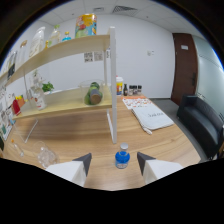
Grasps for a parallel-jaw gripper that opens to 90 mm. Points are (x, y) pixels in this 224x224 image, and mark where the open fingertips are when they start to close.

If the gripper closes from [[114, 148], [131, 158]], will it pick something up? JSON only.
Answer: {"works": true}

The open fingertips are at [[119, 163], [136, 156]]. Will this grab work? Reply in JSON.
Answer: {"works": false, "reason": "slips"}

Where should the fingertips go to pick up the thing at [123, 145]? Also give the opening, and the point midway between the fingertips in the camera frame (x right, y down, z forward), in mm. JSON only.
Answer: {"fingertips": [[114, 155], [130, 149]], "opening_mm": 43, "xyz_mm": [27, 98, 198]}

